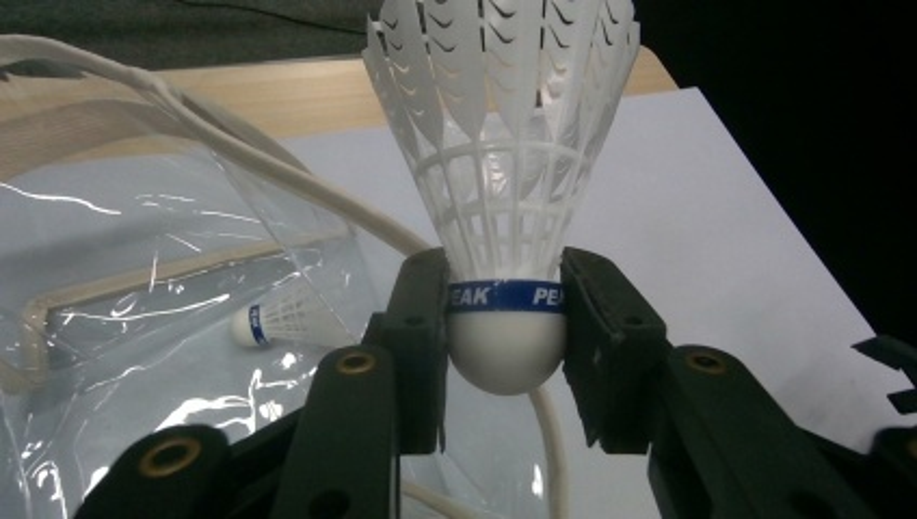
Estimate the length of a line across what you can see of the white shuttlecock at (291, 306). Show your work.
True size ≈ 4.3 cm
Opposite edges: (291, 282), (291, 340)
Size in pixels = 340 − 282 = 58 px
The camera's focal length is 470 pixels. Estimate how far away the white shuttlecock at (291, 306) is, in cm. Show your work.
Depth = focal length × true size ÷ size in pixels = 470 × 4.3 ÷ 58 = 34.8 cm
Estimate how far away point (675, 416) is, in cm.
6.6
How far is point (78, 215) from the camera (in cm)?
31.4
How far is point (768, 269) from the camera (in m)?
0.513
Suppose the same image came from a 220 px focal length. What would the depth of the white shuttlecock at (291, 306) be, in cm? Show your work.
Depth = focal length × true size ÷ size in pixels = 220 × 4.3 ÷ 58 = 16.3 cm
